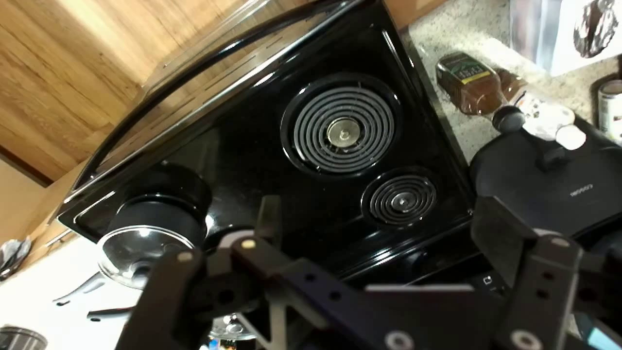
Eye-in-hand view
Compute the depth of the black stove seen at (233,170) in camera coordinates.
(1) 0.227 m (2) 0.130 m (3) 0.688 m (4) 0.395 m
(3) 0.688 m
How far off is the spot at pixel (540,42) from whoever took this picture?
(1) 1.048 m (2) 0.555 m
(2) 0.555 m
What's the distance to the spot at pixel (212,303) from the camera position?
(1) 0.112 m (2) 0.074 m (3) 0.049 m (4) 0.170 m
(1) 0.112 m
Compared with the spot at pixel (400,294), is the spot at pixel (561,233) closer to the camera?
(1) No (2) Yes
(1) No
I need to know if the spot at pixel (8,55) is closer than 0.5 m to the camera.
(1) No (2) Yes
(1) No
